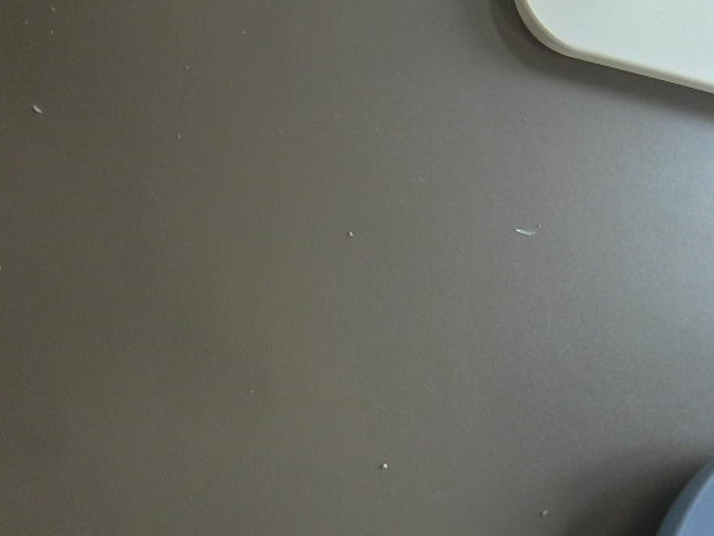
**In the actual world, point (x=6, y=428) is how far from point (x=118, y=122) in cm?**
11.8 centimeters.

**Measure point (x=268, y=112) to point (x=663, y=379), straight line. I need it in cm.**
23.1 centimeters.

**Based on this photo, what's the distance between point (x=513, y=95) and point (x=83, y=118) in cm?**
19.7 centimeters.

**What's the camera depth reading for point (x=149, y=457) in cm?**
21.2 centimeters.

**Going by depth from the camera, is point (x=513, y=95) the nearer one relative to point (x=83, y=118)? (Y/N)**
N.

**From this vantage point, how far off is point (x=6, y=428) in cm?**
19.8 centimeters.

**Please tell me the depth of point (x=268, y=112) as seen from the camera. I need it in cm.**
25.0 centimeters.

